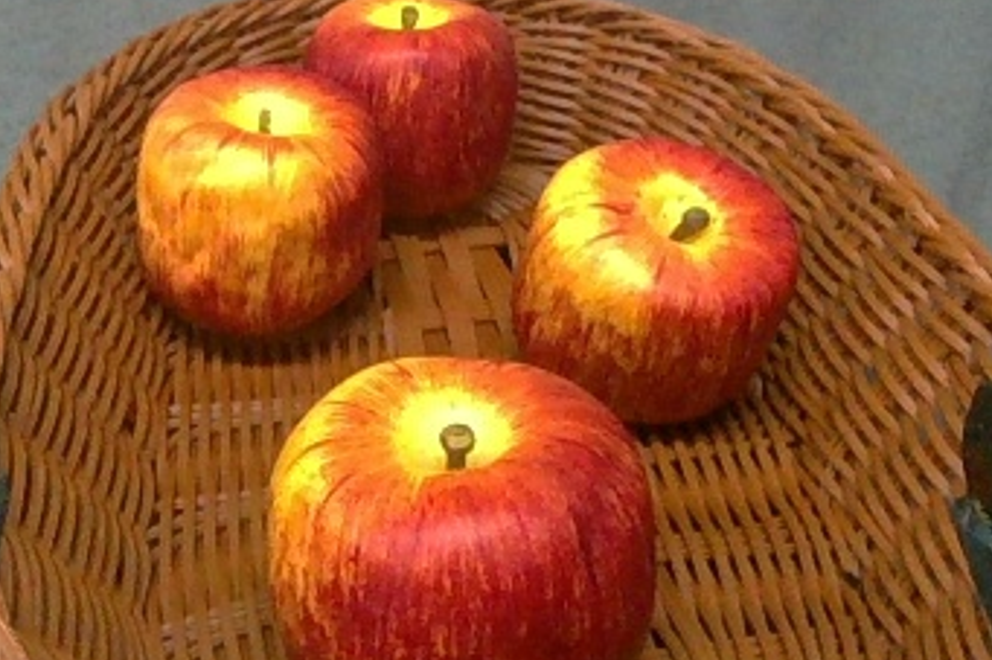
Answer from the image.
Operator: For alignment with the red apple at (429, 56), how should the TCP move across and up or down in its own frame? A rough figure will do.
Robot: 14 millimetres right, 76 millimetres down
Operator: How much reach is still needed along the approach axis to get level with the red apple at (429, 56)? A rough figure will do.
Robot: ~236 millimetres
